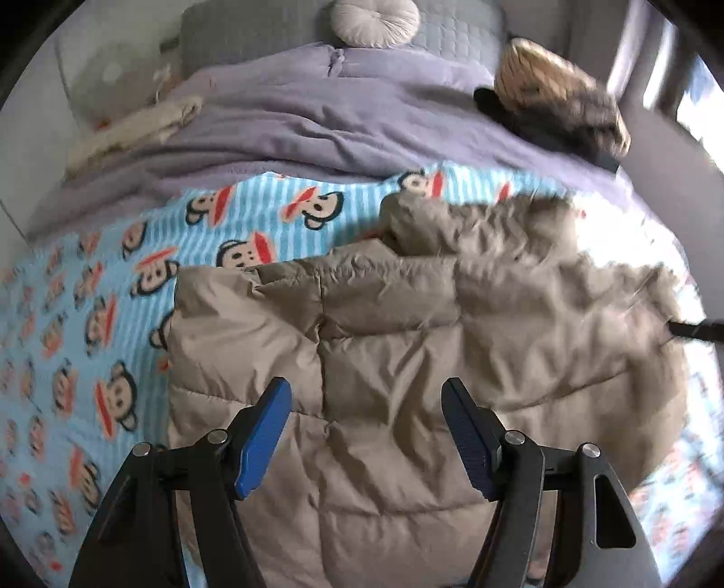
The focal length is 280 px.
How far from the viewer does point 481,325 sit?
203mm

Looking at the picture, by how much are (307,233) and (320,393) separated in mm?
191

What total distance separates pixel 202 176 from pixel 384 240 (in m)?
0.349

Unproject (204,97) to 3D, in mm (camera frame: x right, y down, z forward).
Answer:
(-500, -658, 574)

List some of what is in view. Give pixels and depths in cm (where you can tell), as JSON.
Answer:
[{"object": "puffy tan jacket", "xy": [385, 343], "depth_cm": 20.1}, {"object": "blue monkey-print blanket", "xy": [91, 294]}, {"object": "lilac duvet", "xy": [316, 118], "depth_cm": 46.0}, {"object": "round cushion", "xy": [375, 20]}, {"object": "cream cloth", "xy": [135, 131]}]

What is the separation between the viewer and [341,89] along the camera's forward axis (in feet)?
1.781

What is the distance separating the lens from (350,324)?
20.4 centimetres

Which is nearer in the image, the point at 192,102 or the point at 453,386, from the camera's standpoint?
the point at 453,386

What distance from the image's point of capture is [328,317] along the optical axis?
0.205 m

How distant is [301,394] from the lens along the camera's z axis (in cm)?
18.6

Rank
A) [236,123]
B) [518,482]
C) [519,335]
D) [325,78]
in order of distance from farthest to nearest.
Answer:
1. [325,78]
2. [236,123]
3. [519,335]
4. [518,482]

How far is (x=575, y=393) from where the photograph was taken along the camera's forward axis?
0.596 ft

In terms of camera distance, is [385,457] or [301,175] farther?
[301,175]

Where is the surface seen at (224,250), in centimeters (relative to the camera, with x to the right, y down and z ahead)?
(-16.4, -6.7, 29.1)

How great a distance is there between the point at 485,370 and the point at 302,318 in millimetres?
143

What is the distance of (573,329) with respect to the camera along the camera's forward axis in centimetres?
19.9

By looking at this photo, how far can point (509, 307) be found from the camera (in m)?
0.208

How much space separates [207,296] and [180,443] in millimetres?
118
